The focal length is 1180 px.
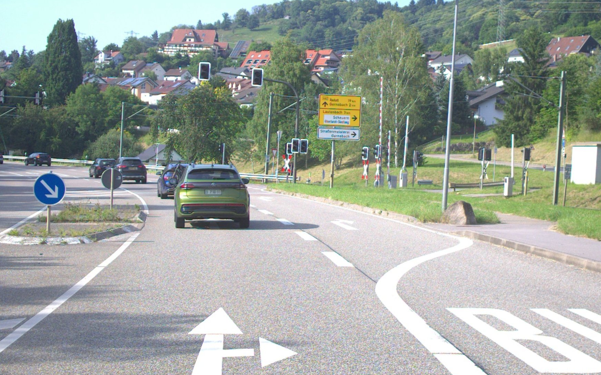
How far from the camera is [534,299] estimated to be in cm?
1424

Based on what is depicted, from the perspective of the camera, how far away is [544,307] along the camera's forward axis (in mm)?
13398

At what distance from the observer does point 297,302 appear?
44.4ft

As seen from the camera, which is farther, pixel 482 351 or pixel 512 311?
pixel 512 311

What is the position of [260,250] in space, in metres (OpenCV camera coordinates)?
(-0.72, 1.14, 21.44)

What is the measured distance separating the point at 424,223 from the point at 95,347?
2164 centimetres

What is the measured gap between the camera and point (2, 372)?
29.0 ft

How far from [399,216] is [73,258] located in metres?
17.0

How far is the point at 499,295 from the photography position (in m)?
14.7

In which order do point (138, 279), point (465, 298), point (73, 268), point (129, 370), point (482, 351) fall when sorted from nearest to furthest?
point (129, 370), point (482, 351), point (465, 298), point (138, 279), point (73, 268)

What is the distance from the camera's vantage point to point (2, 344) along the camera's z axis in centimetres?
1030

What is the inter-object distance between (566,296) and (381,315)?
3.29 metres

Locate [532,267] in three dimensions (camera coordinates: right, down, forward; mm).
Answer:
(3691, 1264, 18905)

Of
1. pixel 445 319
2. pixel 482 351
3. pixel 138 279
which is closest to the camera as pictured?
pixel 482 351

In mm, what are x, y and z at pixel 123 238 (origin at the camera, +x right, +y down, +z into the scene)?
(-3560, 1028, 23818)

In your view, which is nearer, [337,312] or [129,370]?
[129,370]

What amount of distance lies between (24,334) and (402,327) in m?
3.56

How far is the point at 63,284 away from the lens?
50.1 ft

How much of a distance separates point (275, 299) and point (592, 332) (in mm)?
3881

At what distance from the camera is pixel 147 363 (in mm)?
9438

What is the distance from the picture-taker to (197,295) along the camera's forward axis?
1425 centimetres

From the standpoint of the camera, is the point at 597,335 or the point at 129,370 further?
the point at 597,335

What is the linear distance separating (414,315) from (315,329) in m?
1.64
